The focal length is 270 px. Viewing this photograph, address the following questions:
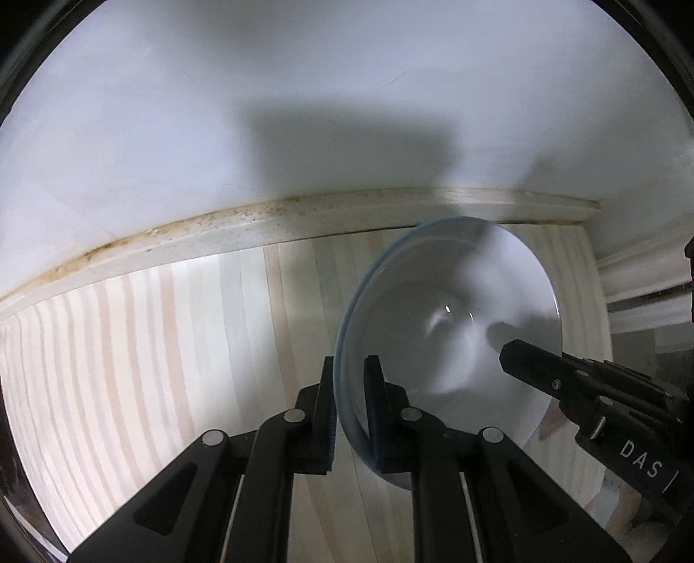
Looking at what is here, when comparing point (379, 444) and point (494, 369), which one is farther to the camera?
point (494, 369)

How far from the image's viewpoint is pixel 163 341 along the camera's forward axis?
0.615 feet

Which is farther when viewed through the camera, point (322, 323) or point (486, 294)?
point (322, 323)

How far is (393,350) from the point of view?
14.7cm

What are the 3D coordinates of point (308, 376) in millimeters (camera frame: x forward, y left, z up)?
(201, 31, -66)

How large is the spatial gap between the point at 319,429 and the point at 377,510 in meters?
0.195

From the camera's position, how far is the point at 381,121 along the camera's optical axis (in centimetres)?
13.9

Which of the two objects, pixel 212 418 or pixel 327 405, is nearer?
pixel 327 405

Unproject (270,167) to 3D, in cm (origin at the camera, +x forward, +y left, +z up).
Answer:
(16.0, 5.2, 8.5)

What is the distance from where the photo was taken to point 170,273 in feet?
0.652

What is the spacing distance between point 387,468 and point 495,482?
0.105 ft

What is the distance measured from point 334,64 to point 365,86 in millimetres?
23

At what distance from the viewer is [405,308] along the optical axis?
0.149m

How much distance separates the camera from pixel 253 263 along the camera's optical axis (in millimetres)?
212

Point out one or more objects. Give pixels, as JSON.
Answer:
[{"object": "stained white baseboard", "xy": [243, 225]}, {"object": "wall", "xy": [303, 87]}]

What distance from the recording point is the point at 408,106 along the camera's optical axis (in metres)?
0.130

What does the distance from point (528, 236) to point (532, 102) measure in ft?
0.591

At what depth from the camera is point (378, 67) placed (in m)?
0.102
